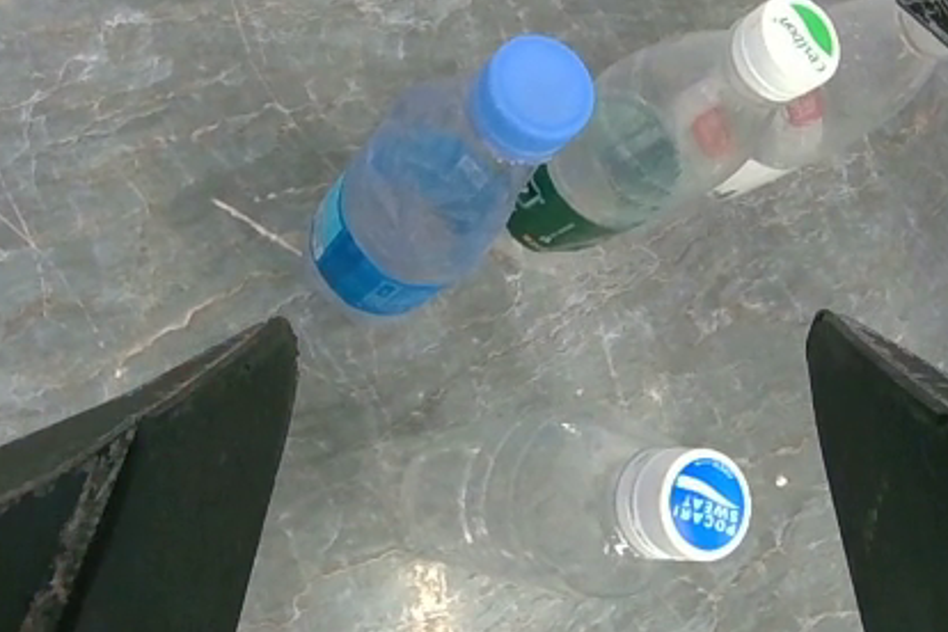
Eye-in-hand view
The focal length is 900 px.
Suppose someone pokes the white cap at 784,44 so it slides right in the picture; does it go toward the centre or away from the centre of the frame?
away from the centre

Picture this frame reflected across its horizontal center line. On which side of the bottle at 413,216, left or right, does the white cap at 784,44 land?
right

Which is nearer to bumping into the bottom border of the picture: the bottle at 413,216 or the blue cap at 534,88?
the bottle

